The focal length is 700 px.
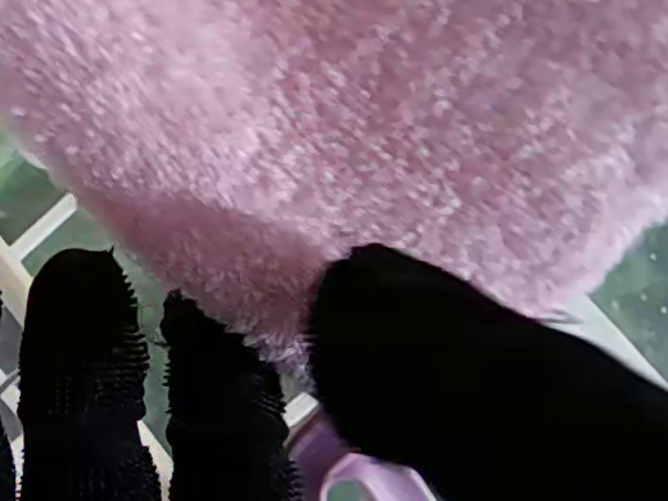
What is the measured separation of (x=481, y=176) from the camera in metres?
0.120

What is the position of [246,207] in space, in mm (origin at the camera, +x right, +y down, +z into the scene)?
(-12, -6, 100)

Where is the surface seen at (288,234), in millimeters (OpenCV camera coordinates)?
(-7, -2, 102)

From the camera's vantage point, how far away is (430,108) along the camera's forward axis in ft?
0.376

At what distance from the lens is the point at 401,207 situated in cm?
11.3

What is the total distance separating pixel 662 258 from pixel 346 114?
55.5 centimetres

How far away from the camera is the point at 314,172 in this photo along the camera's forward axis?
4.16 inches

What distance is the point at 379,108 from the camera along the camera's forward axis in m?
0.110

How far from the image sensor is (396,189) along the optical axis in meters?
0.113

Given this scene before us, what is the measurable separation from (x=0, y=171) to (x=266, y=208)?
0.443 metres

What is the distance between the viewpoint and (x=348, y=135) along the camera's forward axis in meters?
0.108

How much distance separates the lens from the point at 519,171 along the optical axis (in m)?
0.122

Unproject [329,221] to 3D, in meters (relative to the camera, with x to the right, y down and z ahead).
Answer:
(-0.001, -0.004, 0.108)

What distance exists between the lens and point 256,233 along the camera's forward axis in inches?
3.94
